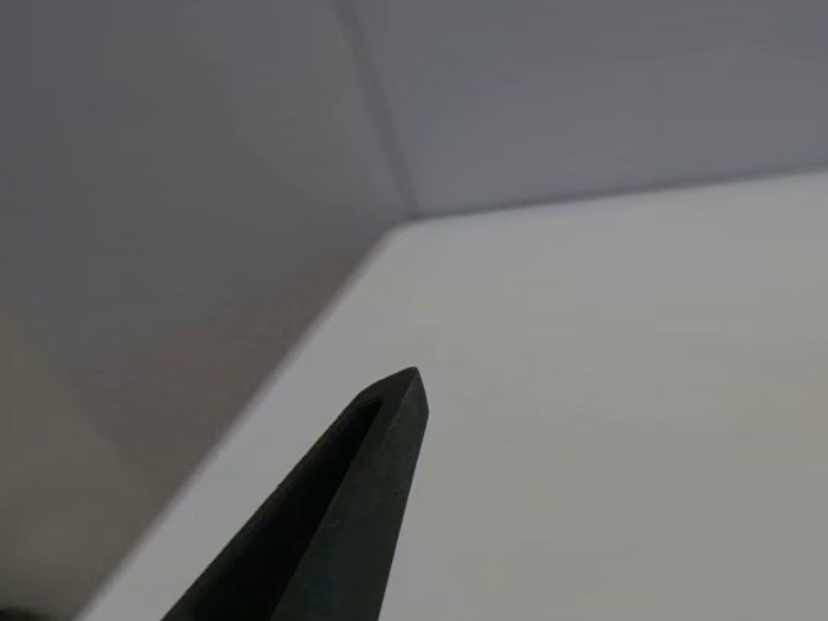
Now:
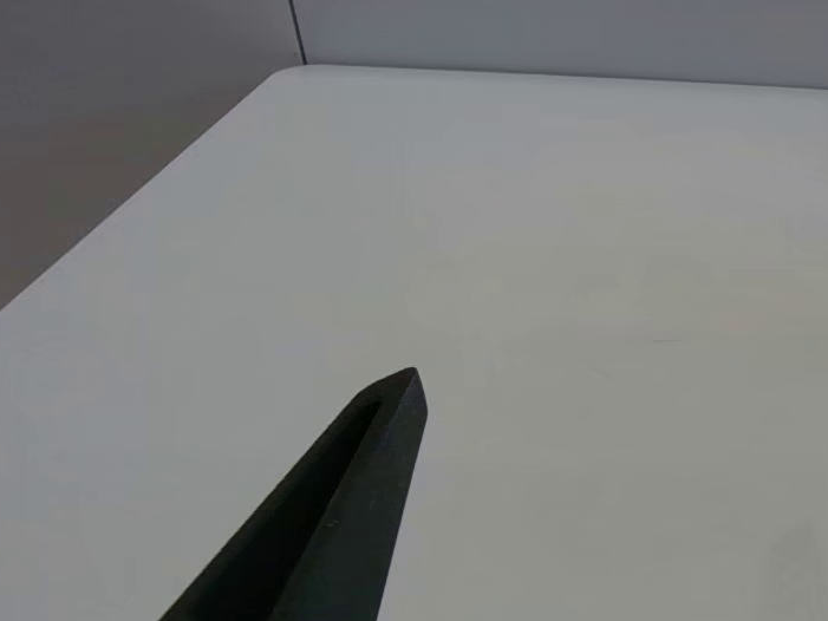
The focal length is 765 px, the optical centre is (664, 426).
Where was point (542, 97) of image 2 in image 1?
[623, 214]
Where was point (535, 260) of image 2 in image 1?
[629, 373]
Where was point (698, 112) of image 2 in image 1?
[769, 205]
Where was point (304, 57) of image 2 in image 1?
[411, 212]
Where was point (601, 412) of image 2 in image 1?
[702, 514]
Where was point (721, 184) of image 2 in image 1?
[796, 273]
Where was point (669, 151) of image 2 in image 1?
[744, 248]
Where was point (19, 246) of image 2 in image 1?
[196, 407]
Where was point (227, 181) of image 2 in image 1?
[358, 336]
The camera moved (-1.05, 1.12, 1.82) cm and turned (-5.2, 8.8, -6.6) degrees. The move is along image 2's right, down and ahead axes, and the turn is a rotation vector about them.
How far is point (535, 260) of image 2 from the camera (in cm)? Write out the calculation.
Same point in image 1: (629, 373)
Lens distortion: small
Without the rotation = (629, 373) rotated by (5.2, -8.8, 6.6) degrees = (519, 290)
Parallax in y = 290 − 260 = 30 px
Pixels from centre = 290 − 426 = -136 px
Depth = (focal length × move down − pixels from centre × move ahead) / parallax = (765 × 1.12 − (-136) × 1.82) / 30 = (856.8 − (-247.52)) / 30 = 1104.32 / 30 = 36.8 cm
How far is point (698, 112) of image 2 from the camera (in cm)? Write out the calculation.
Same point in image 1: (769, 205)
Lens distortion: small
Without the rotation = (769, 205) rotated by (5.2, -8.8, 6.6) degrees = (682, 138)
Parallax in y = 138 − 112 = 26 px
Pixels from centre = 138 − 426 = -288 px
Depth = (focal length × move down − pixels from centre × move ahead) / parallax = (765 × 1.12 − (-288) × 1.82) / 26 = (856.8 − (-524.16)) / 26 = 1380.96 / 26 = 53.1 cm
